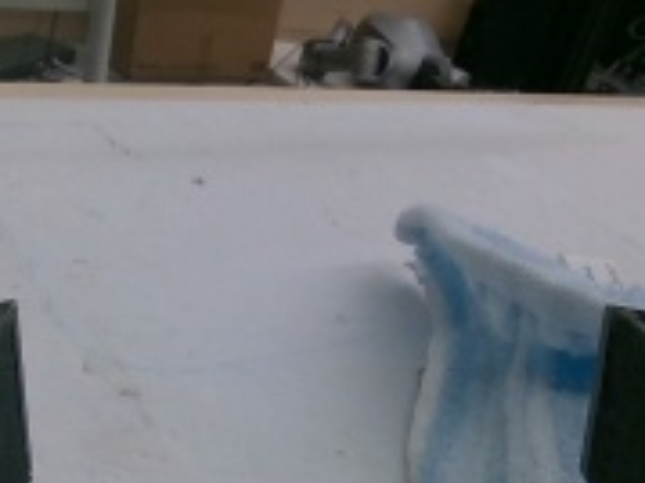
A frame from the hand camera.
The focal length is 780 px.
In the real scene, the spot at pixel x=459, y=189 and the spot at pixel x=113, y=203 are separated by 18 cm, point to point.
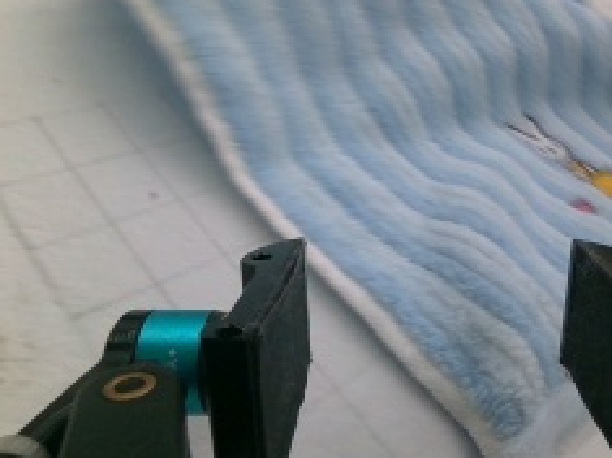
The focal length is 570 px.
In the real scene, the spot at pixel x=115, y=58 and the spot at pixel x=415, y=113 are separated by 11 cm, point to point.
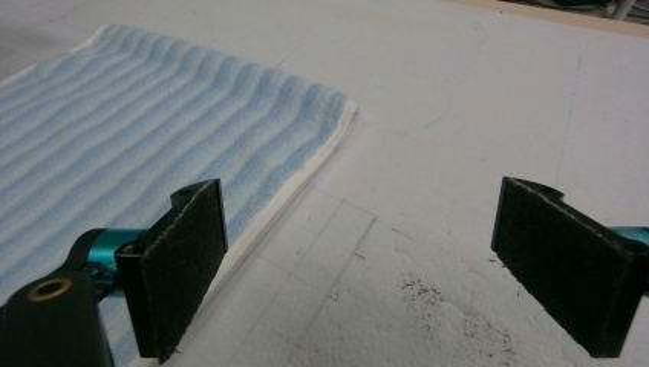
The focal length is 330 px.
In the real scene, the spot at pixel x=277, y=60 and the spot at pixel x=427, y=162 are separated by 15 cm, point to point.
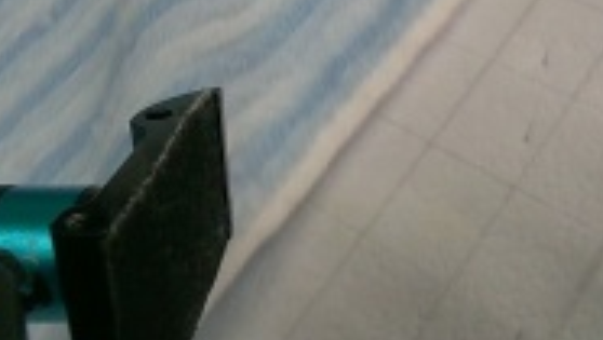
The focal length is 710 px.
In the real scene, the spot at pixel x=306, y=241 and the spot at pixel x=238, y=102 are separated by 4 cm, point to point.
